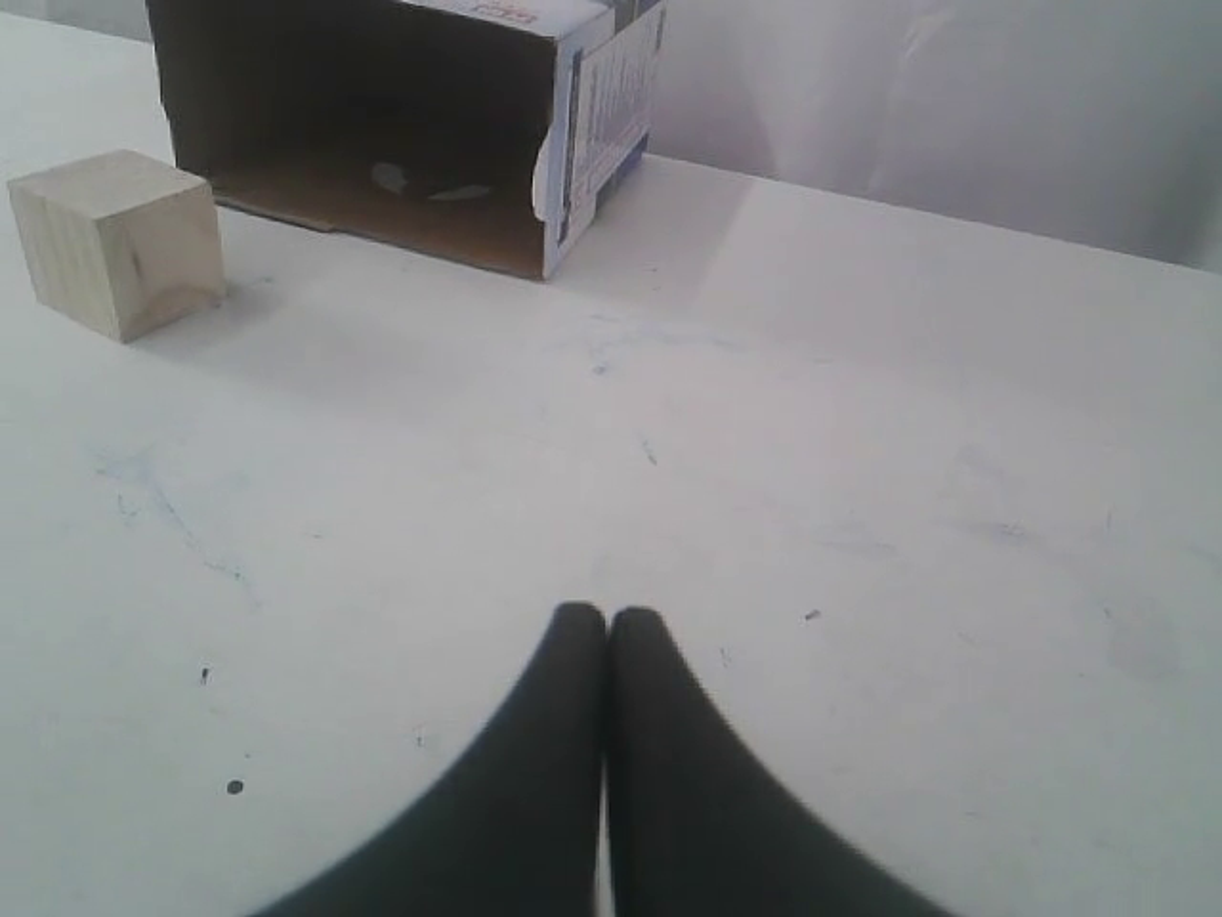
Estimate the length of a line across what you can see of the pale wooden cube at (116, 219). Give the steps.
Physical size ~ 8.8 cm
Edges: (101, 157), (146, 333)
Apparent size = sqrt((146 - 101)**2 + (333 - 157)**2) = 182 px
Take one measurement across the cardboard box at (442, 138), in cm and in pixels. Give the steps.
Physical size ~ 31.5 cm
Edges: (174, 138), (646, 138)
Apparent size = 646 - 174 = 472 px
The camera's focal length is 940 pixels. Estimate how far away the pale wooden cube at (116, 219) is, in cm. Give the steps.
Distance from the camera = focal length * physical size / apparent size = 940 * 8.8 / 182 = 45.5 cm
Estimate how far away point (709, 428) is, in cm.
43.9
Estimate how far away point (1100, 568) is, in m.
0.387
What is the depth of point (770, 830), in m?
0.068
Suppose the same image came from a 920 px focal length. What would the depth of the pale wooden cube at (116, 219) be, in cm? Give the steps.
Distance from the camera = focal length * physical size / apparent size = 920 * 8.8 / 182 = 44.5 cm
